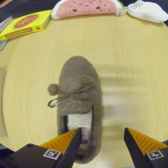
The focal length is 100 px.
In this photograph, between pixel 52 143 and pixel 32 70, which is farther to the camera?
pixel 32 70

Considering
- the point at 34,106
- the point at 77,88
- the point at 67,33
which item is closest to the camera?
the point at 77,88

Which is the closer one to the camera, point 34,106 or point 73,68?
point 73,68

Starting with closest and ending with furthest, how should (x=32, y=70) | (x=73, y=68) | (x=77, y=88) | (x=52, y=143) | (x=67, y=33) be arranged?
(x=52, y=143) → (x=77, y=88) → (x=73, y=68) → (x=32, y=70) → (x=67, y=33)

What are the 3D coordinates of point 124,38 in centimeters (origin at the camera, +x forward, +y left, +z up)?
(27.4, -12.3, 17.8)

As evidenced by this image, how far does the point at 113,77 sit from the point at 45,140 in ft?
0.805

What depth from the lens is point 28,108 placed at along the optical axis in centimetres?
22.6

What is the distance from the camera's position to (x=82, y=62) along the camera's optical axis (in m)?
0.194

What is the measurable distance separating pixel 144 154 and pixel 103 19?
18.75 inches

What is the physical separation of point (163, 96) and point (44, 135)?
325mm

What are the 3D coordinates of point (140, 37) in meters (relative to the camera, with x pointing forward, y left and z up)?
(0.272, -0.189, 0.195)

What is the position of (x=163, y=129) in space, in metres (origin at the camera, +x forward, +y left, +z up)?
(0.162, -0.193, -0.136)

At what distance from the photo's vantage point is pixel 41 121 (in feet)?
0.687

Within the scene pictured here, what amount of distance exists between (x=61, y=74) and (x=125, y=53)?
185mm

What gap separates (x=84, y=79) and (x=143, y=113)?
16.0cm

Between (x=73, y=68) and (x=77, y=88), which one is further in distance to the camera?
(x=73, y=68)

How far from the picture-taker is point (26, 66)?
0.273m

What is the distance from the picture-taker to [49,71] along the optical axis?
0.827 ft

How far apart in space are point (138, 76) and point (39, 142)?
0.321m

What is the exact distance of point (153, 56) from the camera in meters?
0.241

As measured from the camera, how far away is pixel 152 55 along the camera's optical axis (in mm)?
242

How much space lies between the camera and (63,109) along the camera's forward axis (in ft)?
0.495

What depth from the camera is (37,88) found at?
24.1cm
